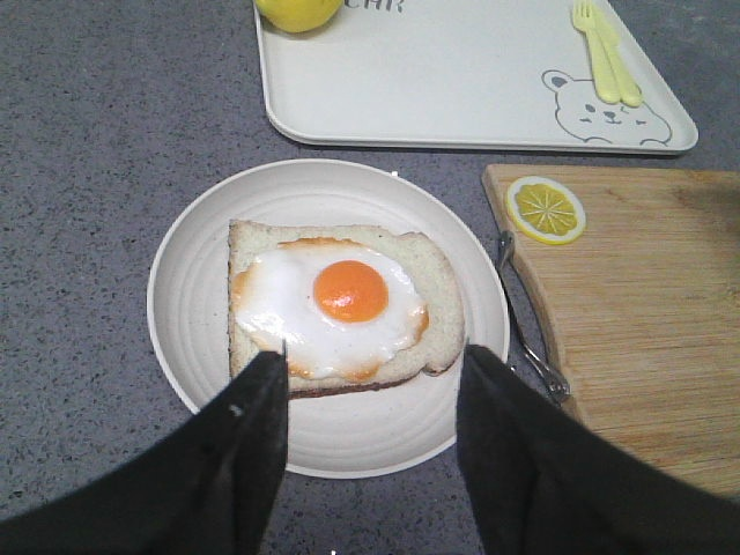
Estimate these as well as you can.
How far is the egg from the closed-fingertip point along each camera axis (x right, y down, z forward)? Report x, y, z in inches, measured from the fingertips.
(-0.6, -0.2, 7.6)
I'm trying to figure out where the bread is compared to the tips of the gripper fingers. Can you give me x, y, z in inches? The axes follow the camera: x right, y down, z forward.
(1.1, -1.4, 9.2)
